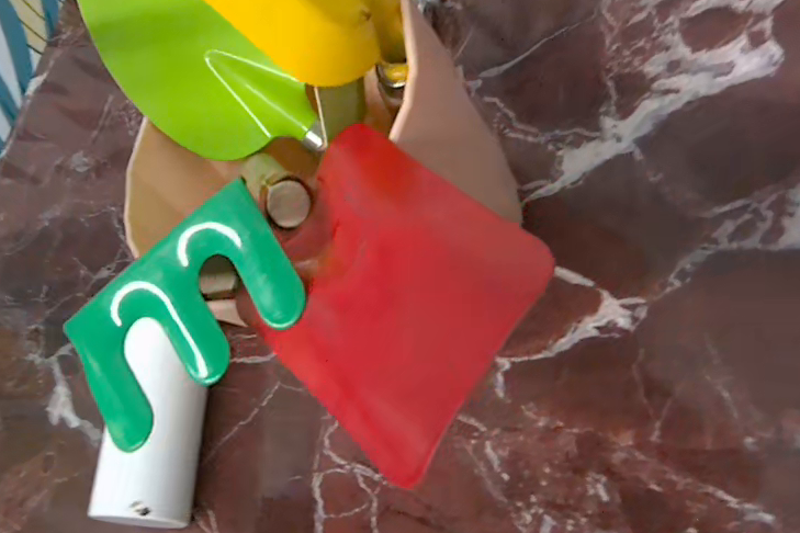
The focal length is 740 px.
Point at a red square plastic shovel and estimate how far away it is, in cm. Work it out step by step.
Pixel: (427, 276)
Opposite edges: (318, 398), (457, 188)
Apparent size = √((457 - 318)² + (398 - 188)²) = 252 px
Real size ≈ 6.6 cm
Depth = focal length × real size / apparent size = 740 × 6.6 / 252 = 19.4 cm
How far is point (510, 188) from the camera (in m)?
0.311
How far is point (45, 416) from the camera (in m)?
0.478
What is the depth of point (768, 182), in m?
0.272
